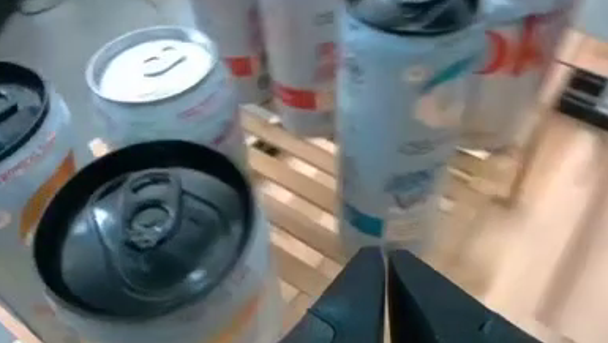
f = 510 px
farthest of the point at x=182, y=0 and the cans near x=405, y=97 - the point at x=182, y=0
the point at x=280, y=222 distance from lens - 317 mm
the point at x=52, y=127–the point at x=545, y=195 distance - 495 mm
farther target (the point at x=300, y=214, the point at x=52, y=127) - the point at x=300, y=214
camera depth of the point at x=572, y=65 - 643 mm
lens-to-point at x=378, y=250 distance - 102 mm
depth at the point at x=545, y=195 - 525 mm
